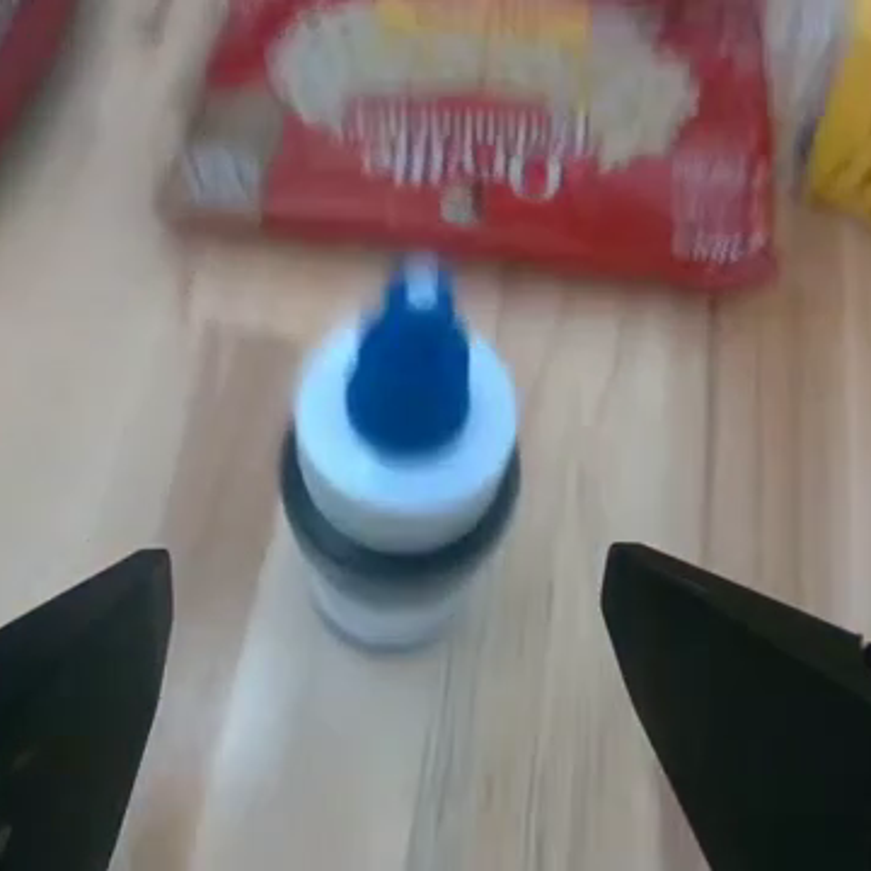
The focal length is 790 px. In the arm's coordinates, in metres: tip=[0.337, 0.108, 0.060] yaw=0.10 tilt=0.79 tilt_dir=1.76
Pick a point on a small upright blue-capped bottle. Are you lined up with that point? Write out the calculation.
Small upright blue-capped bottle: pixel (393, 485)
Spot straight below the gripper: (399, 580)
Gap right in the image ≈ 0.000 m
Gap up in the image ≈ 0.006 m
Image right, in the arm's axes = (cos(yaw), sin(yaw)) = (cos(0.10), sin(0.10)) = (0.995, 0.100)
Image up, in the arm's axes = (-sin(yaw), cos(yaw)) = (-0.100, 0.995)
Move = gap right × image right + gap up × image up = 0.000 × (0.995, 0.100) + 0.006 × (-0.100, 0.995) = (-0.001, 0.006) m
New position = tip + move = (0.337, 0.108) + (-0.001, 0.006) = (0.336, 0.114) m
Length of the move = √((-0.001)² + 0.006²) = 0.006 m
Lined up (within 0.02 m)? 0.006 < 0.02, so yes
